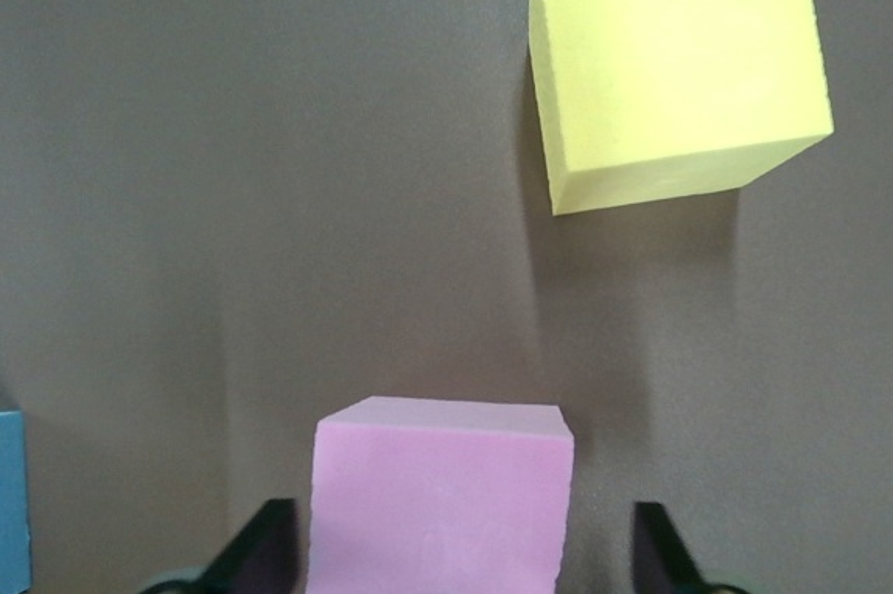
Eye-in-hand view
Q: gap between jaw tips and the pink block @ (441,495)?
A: 3.4 cm
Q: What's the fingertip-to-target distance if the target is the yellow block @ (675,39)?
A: 13.7 cm
